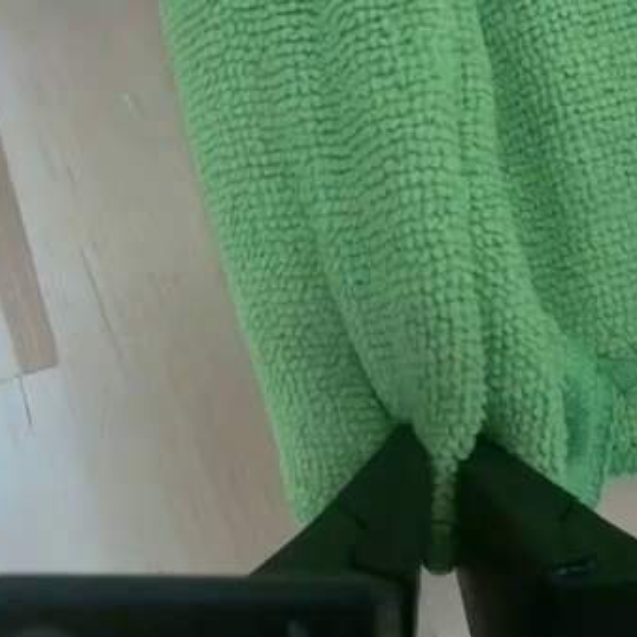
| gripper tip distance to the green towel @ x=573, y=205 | 4.8 cm. |
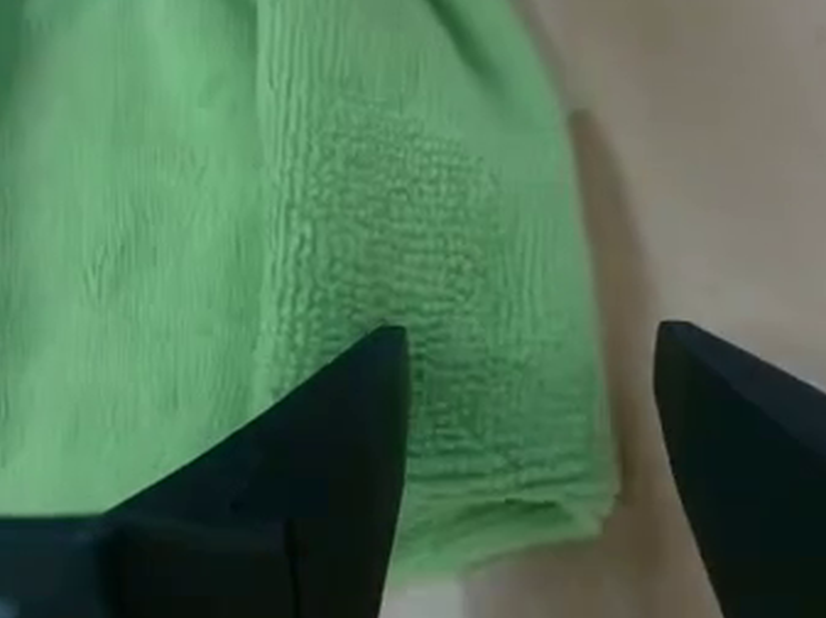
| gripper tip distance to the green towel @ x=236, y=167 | 8.3 cm. |
